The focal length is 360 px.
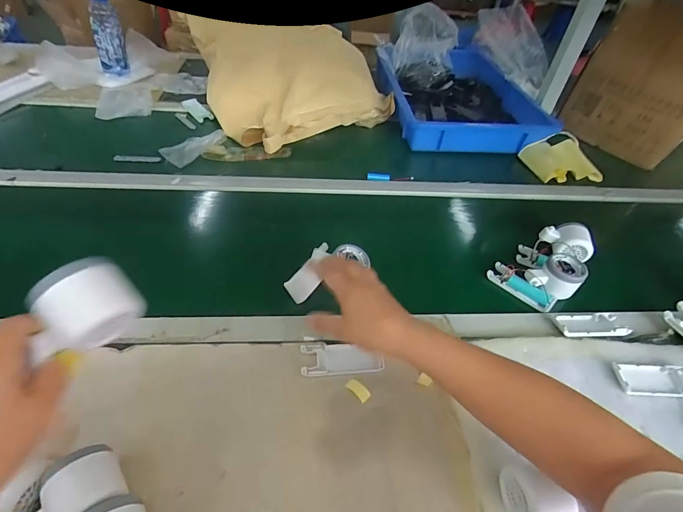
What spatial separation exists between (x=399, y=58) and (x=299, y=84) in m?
0.459

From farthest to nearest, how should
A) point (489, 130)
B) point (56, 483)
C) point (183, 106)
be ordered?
point (183, 106) → point (489, 130) → point (56, 483)

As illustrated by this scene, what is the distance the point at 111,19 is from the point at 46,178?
537 millimetres

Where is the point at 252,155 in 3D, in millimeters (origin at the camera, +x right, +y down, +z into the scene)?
(-202, -229, 809)

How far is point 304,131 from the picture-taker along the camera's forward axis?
2.676 feet

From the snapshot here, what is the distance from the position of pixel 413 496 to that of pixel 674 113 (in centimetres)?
98.6

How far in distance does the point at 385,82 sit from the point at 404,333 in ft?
3.134

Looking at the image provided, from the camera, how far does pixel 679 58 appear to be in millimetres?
746

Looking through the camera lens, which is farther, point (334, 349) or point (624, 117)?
point (624, 117)

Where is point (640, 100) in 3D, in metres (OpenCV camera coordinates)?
(0.709, -0.367, 0.842)

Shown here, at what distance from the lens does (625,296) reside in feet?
2.788

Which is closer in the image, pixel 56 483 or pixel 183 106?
pixel 56 483

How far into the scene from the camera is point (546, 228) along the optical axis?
61.9 cm

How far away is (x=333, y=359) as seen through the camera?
1.499ft

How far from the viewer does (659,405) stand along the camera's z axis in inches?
17.57

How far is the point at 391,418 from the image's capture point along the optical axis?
0.422m

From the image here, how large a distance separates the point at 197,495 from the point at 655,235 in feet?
3.129

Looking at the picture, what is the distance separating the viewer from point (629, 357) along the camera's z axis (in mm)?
495

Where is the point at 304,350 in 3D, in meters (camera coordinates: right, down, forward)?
(-0.048, 0.123, 0.461)

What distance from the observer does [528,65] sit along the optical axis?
3.470ft

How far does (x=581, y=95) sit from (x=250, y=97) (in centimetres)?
85.0

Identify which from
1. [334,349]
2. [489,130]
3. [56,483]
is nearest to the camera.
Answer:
[56,483]
